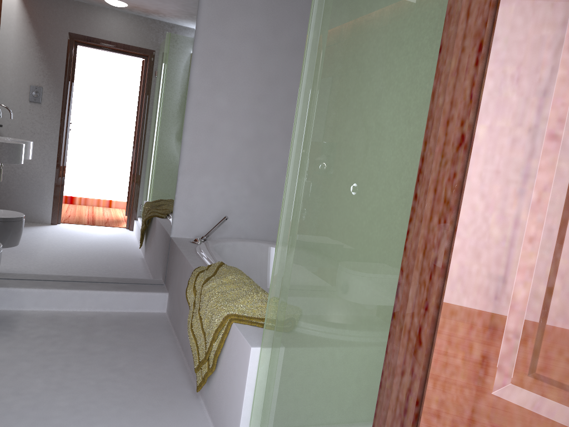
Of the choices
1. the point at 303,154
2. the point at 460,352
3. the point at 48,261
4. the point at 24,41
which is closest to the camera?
the point at 460,352

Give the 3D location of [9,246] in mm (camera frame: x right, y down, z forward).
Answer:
(-1610, 193, 2882)

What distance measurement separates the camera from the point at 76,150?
2.93m

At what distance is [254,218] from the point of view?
3430 millimetres

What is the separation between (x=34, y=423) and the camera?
178cm

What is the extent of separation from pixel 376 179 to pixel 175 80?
2268mm

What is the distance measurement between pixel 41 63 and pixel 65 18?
290 mm

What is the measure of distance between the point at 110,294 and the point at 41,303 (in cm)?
37

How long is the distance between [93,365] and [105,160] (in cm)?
126

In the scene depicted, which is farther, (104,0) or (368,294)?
(104,0)

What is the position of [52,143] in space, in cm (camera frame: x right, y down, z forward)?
(-135, -41, 288)

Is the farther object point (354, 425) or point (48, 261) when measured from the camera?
point (48, 261)

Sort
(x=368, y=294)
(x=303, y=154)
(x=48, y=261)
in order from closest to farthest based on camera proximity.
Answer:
1. (x=368, y=294)
2. (x=303, y=154)
3. (x=48, y=261)

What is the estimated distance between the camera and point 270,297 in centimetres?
158

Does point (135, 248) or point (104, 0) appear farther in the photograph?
point (135, 248)

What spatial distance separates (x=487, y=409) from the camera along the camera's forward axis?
0.63m

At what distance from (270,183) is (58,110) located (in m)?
1.40

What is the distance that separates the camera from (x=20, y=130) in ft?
9.21

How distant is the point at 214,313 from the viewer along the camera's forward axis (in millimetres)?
1960

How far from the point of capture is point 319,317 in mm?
1322

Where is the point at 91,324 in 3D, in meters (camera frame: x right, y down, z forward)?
(-1.08, 0.62, 2.76)

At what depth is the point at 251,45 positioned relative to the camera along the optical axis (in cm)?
323

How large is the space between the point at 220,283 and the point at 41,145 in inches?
59.0
